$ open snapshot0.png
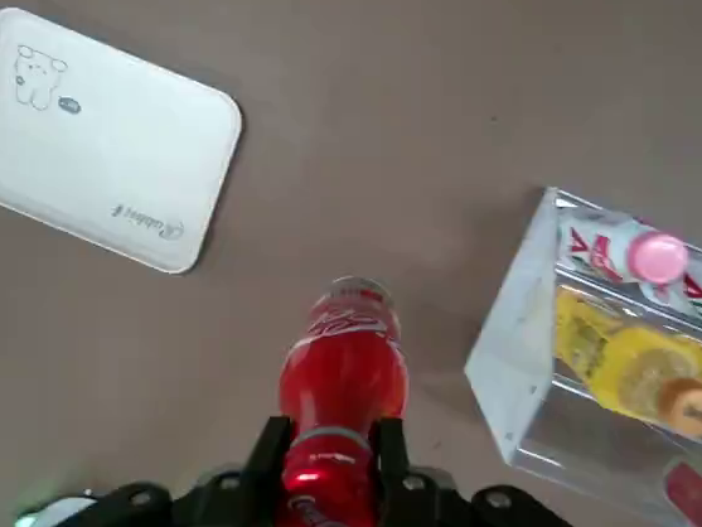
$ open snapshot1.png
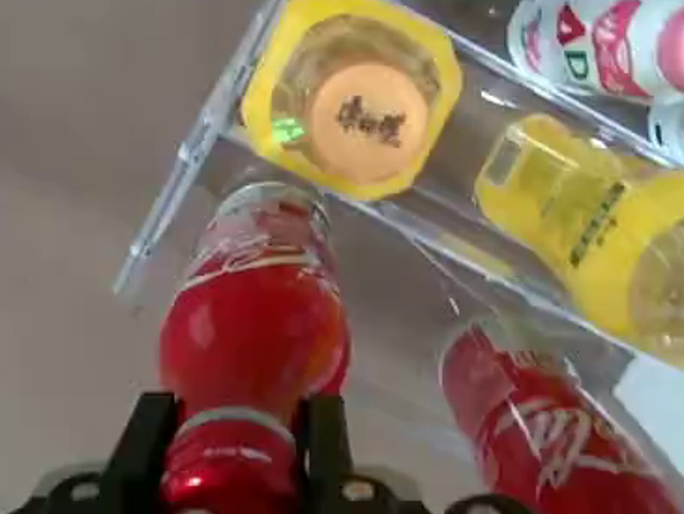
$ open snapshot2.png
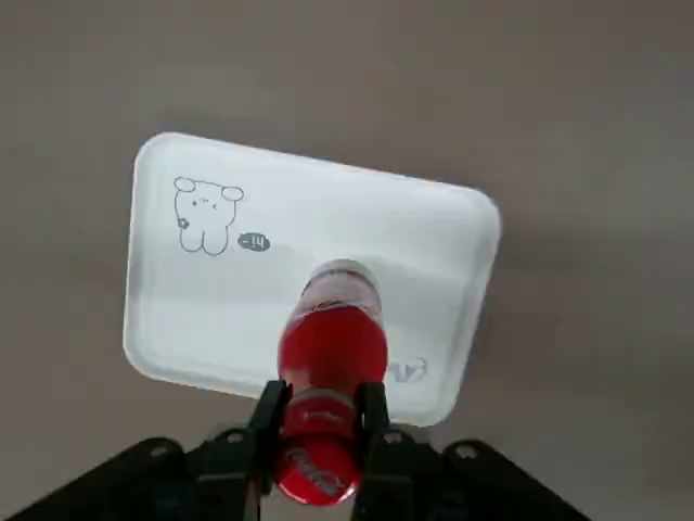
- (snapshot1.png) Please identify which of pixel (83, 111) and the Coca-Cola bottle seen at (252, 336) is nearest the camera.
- The Coca-Cola bottle seen at (252, 336).
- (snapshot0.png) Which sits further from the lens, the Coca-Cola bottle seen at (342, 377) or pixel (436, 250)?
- Pixel (436, 250).
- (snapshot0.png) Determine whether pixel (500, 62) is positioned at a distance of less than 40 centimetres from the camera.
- Nope.
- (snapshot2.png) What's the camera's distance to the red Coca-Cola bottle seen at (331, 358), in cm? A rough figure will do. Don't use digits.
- Seventeen centimetres.
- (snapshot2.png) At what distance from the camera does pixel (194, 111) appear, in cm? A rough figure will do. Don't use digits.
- Thirty-four centimetres.
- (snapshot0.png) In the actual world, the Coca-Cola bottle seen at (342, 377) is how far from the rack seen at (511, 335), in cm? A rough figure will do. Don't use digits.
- Thirty-six centimetres.
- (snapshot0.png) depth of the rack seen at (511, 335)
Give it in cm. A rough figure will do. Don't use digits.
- Forty-eight centimetres.
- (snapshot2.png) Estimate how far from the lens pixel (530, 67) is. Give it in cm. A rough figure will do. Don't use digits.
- Thirty-three centimetres.
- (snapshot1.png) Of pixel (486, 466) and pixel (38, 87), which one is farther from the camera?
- Pixel (38, 87).
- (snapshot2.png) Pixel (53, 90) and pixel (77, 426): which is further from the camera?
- Pixel (77, 426).
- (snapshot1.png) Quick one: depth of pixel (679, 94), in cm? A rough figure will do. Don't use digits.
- Thirty-one centimetres.
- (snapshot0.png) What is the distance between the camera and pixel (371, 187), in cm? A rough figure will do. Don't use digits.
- Fifty-seven centimetres.
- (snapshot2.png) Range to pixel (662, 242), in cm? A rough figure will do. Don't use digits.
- Thirty-six centimetres.
